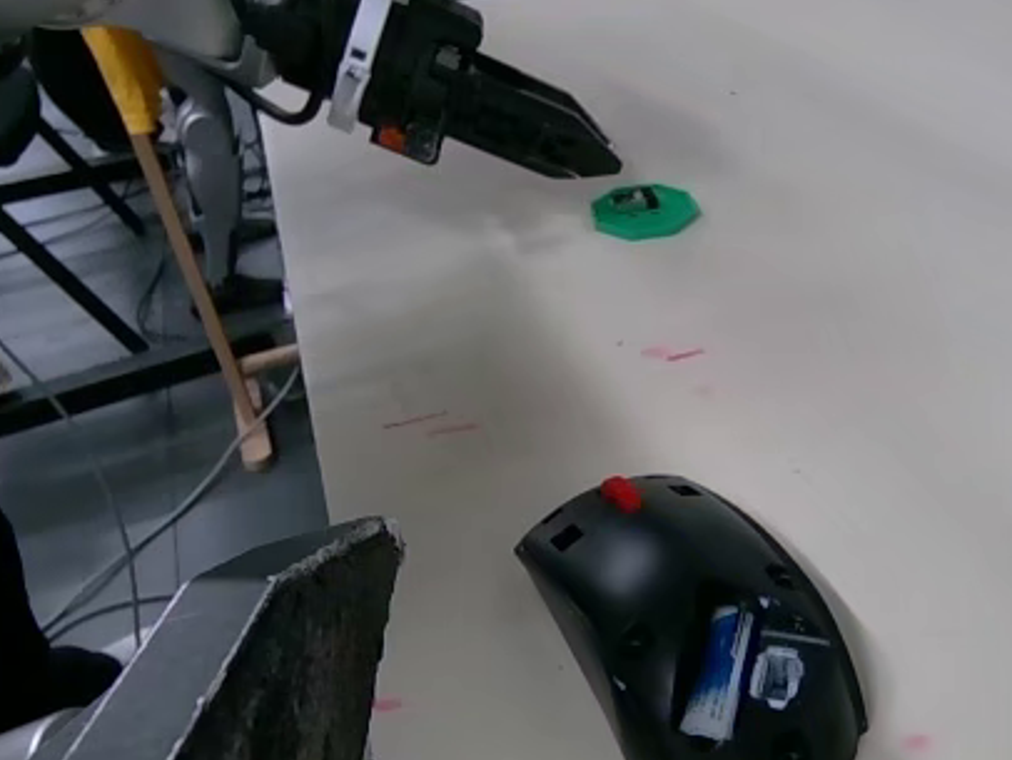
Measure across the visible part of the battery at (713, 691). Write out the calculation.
Real span: about 3.2 cm
Edges: (704, 738), (732, 607)
Span in the image = sqrt((732 - 704)^2 + (738 - 607)^2) = 134 px
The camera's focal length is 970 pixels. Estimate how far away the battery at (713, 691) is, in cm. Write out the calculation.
Depth = focal length * real span / span in the image = 970 * 3.2 / 134 = 23.2 cm
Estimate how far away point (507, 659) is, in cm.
26.0
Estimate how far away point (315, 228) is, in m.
0.461
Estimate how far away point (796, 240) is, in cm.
42.4
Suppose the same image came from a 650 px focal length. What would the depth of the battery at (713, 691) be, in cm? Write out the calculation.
Depth = focal length * real span / span in the image = 650 * 3.2 / 134 = 15.5 cm
